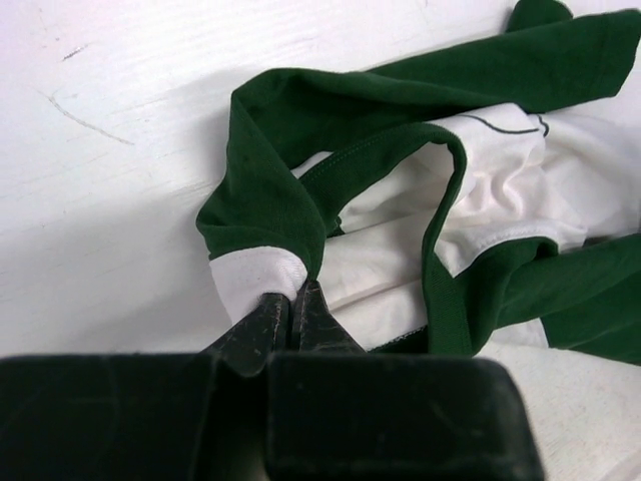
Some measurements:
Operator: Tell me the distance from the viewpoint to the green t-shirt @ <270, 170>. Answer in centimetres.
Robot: The camera is 16.8 centimetres from the green t-shirt @ <270, 170>.
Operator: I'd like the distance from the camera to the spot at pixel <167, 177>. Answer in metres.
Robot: Its depth is about 0.196 metres.
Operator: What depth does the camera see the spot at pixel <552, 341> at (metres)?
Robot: I'd say 0.253 metres.
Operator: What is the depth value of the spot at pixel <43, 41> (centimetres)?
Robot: Its depth is about 17.8 centimetres.
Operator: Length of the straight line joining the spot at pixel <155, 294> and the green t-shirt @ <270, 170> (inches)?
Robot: About 3.4 inches apart.
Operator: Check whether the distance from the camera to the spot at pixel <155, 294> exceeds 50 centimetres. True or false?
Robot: false
